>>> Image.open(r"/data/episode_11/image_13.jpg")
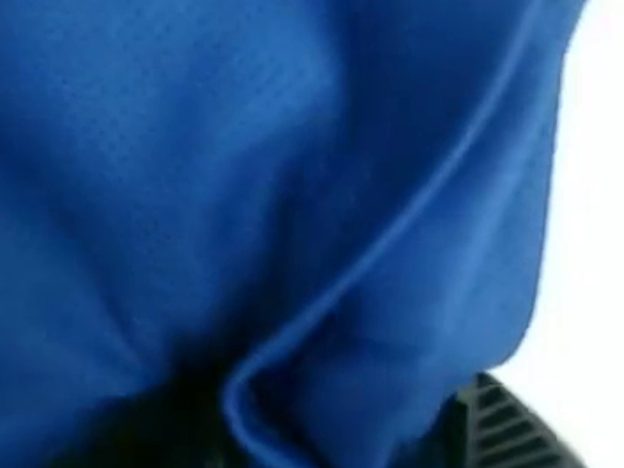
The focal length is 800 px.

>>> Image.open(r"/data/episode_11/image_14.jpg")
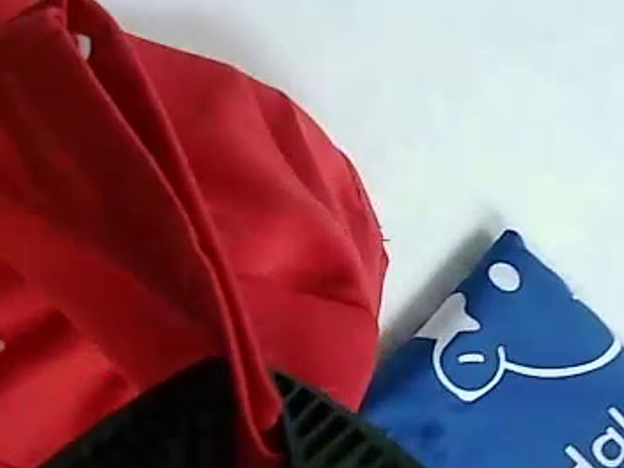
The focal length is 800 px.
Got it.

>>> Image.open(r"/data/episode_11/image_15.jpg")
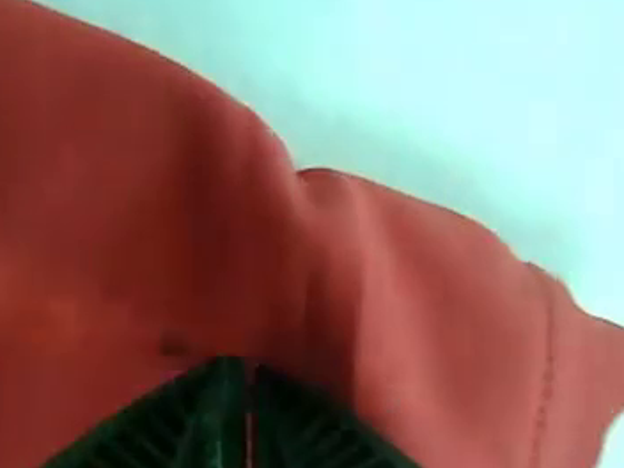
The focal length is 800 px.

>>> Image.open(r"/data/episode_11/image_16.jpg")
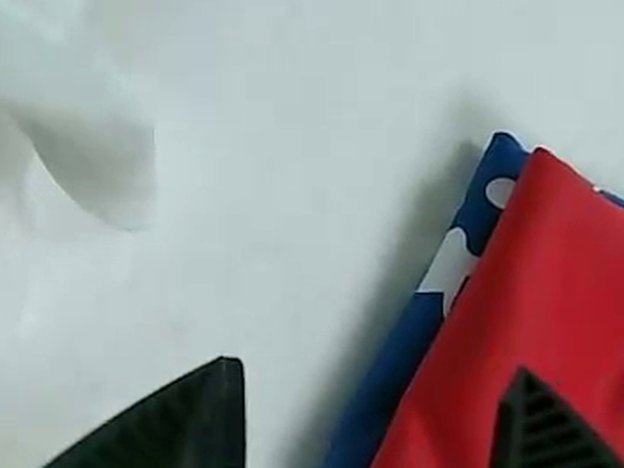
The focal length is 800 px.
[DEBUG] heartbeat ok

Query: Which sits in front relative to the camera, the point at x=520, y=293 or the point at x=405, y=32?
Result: point at x=520, y=293
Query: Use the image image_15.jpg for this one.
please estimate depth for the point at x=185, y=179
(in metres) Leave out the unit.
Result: 0.131
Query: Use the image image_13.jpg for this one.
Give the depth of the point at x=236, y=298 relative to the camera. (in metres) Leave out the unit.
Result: 0.114
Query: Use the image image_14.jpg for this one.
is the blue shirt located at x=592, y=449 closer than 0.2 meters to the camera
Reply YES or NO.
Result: NO.
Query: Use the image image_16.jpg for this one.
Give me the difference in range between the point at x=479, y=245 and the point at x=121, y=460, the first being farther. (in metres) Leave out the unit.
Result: 0.134
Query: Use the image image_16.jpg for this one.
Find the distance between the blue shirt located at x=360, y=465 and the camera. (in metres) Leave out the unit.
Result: 0.233
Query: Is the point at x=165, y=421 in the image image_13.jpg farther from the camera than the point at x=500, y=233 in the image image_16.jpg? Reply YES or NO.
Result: NO.
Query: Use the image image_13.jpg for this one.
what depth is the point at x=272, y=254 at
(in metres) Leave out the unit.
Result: 0.112
